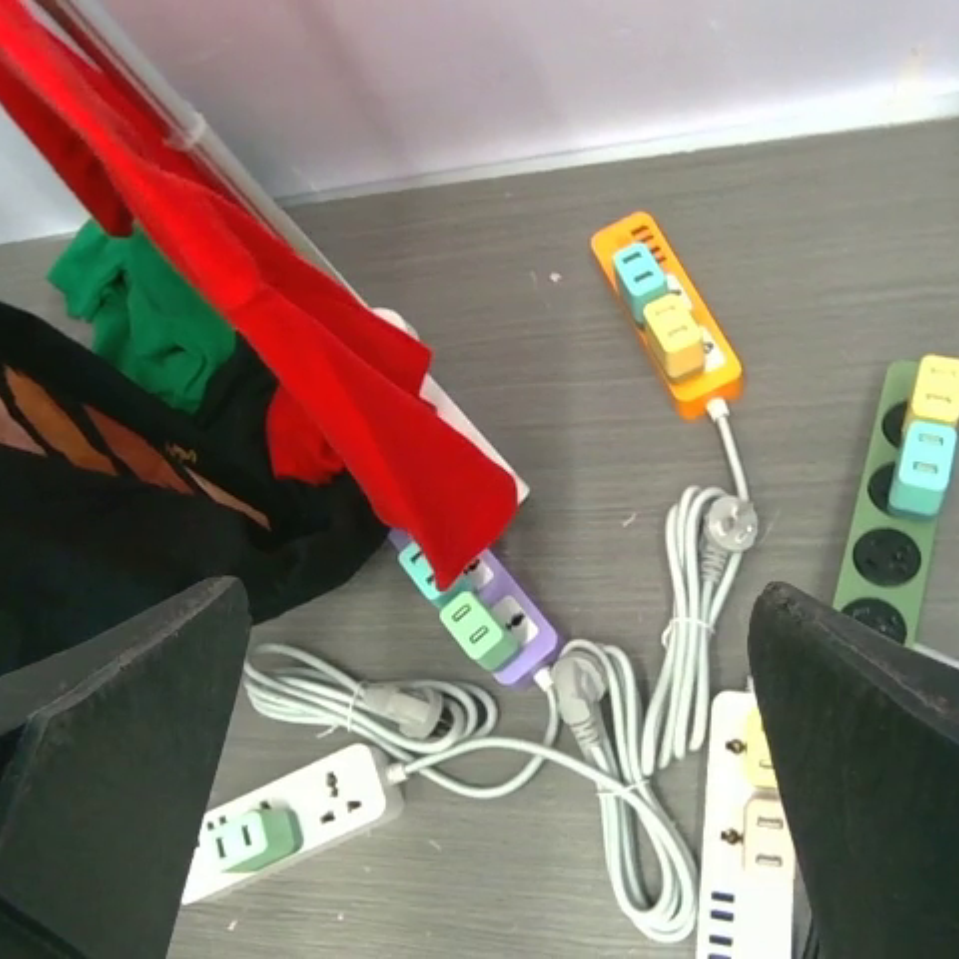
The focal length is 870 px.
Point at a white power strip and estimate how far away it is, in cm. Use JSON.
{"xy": [340, 800], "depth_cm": 54.9}
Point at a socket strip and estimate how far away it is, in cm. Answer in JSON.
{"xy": [752, 864], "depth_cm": 47.2}
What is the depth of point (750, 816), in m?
0.479
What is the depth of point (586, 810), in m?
0.537
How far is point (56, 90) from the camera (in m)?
0.272
